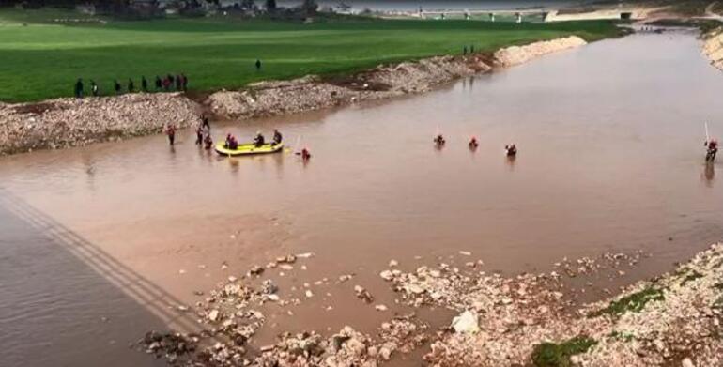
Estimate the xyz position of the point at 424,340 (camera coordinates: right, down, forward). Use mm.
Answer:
(1678, 4151, 19000)

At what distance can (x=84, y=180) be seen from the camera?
36531 mm

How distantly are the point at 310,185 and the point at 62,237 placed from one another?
11752 mm

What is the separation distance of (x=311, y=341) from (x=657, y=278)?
37.2 ft

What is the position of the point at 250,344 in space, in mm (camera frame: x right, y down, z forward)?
(-2950, 4282, 19031)

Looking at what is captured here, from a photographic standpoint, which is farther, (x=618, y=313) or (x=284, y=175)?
(x=284, y=175)

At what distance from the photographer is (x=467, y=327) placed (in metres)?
19.1

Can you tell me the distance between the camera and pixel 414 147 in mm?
42969

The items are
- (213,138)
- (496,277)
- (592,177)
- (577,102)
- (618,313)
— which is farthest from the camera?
(577,102)

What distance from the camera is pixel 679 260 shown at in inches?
961

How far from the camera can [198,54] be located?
247 feet

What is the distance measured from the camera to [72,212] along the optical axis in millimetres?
31203

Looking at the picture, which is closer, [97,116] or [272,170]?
[272,170]

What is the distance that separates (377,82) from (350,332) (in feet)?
161

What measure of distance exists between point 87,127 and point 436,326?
34.2 m

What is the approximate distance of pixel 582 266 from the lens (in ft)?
78.9

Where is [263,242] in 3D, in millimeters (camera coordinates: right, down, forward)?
(-3713, 2238, 27156)

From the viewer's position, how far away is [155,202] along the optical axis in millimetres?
32562

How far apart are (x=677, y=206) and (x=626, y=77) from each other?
1871 inches

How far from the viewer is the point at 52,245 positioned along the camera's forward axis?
2711cm

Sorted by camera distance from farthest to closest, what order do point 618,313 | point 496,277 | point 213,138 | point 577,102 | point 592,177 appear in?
point 577,102 → point 213,138 → point 592,177 → point 496,277 → point 618,313

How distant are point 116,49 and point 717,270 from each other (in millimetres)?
69985

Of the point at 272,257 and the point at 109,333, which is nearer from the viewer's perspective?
the point at 109,333
